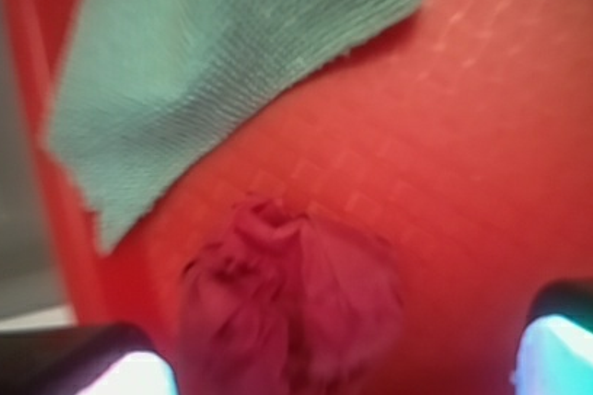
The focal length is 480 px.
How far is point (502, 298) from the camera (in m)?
0.12
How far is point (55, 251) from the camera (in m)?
0.12
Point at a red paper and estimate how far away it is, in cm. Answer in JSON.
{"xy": [292, 299], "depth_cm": 9.5}
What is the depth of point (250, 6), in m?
0.10
